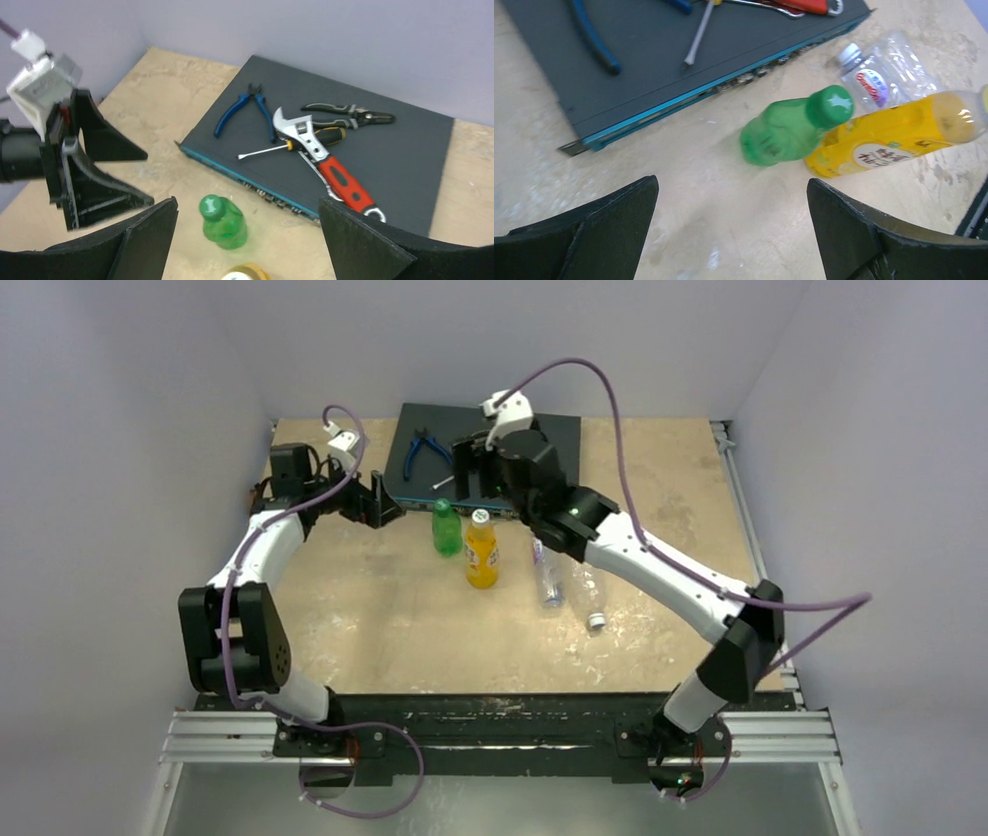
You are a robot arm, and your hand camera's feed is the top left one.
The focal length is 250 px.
| TCP lateral offset to the wrench at (303, 131) | Right by 9.7 cm |
| forward reach from the fingertips to the wrench at (303, 131) | 26.1 cm |
